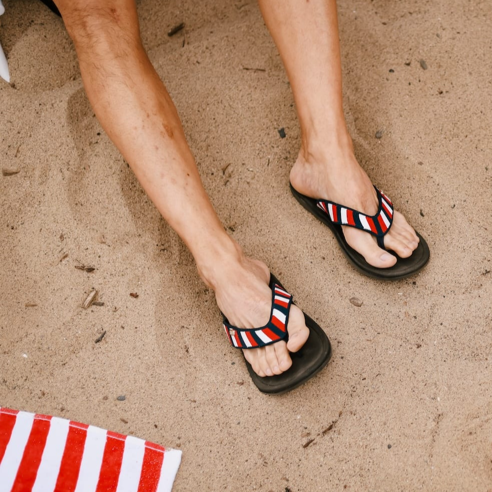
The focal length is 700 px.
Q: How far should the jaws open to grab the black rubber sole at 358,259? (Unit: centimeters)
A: My estimate is 11.4 centimeters.
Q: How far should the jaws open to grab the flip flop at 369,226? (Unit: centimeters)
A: My estimate is 12.0 centimeters.
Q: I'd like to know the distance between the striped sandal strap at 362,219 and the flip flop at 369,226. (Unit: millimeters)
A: Somewhere around 16 millimeters.
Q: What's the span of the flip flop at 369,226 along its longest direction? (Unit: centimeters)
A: Estimated 25.2 centimeters.
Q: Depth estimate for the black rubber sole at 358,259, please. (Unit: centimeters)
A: About 116.0 centimeters.
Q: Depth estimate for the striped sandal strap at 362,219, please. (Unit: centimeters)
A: Looks like 112.7 centimeters.
